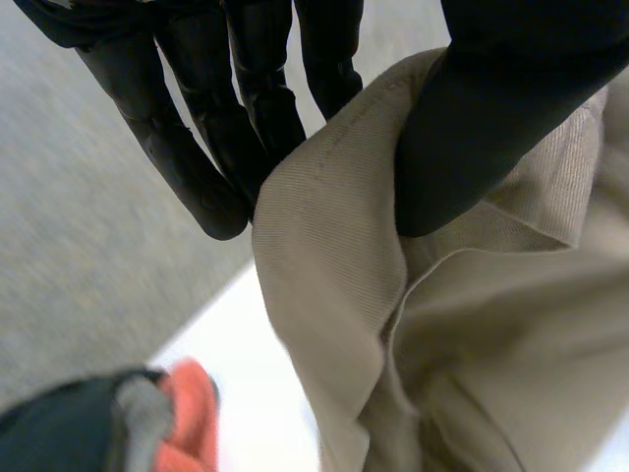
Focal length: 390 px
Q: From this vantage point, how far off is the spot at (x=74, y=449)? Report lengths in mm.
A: 327 mm
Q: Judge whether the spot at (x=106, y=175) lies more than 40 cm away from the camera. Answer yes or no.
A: yes
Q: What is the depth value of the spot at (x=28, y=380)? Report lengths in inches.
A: 22.3 in
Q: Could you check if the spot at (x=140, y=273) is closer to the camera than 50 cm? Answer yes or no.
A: no
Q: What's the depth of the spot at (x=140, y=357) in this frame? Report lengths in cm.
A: 62.7 cm
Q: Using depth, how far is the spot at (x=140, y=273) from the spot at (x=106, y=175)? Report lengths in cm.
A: 15.7 cm
